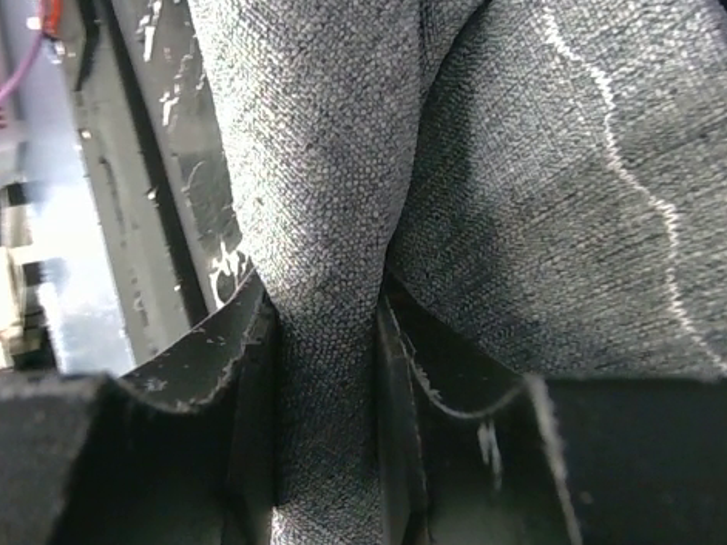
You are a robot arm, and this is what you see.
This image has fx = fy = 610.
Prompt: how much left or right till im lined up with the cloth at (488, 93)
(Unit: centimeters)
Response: right 3 cm

